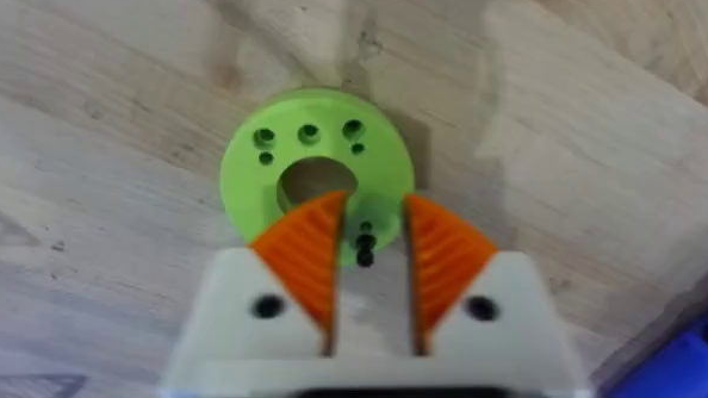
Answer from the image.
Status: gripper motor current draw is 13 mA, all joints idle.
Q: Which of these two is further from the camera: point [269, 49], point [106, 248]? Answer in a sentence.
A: From the camera's viewpoint, the farther of point [269, 49] and point [106, 248] is point [106, 248].
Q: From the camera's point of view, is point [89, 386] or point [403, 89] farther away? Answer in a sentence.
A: Out of point [403, 89] and point [89, 386], the one further from the camera is point [89, 386].
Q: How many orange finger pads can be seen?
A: Two orange pads.
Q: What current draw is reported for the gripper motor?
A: The gripper motor is drawing 13 mA.
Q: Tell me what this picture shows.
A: A gripper with orange and white fingers is held over a lime-green disc with a hole in its middle, on a wooden surface.
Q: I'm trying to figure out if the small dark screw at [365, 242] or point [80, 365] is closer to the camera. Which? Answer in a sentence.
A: The nearer to the camera, of the small dark screw at [365, 242] and point [80, 365], is the small dark screw at [365, 242].
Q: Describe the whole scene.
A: A lime-green ring-shaped disc with several small holes lies on a pale wooden surface. The gripper's blurry white fingers with orange pads reach in from the bottom, and a small dark part is visible between them. Part of a bright blue object shows in the lower right corner.
